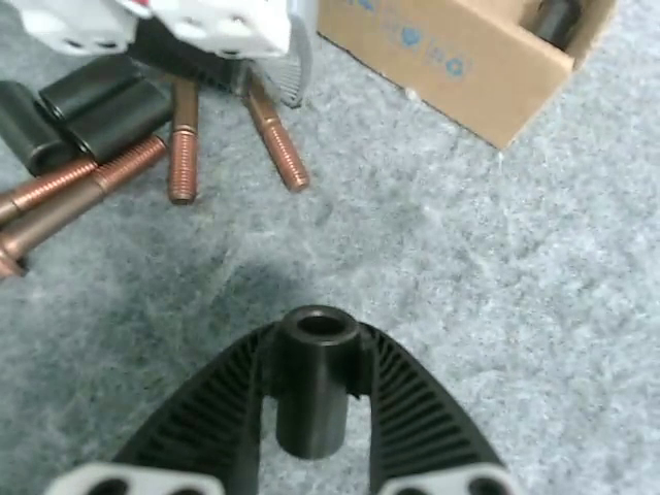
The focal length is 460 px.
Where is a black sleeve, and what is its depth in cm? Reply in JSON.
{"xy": [311, 387], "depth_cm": 11.0}
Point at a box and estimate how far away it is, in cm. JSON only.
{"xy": [443, 62], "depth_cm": 19.1}
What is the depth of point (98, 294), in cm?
15.6
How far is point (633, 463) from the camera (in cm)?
16.2
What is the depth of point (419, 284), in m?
0.176
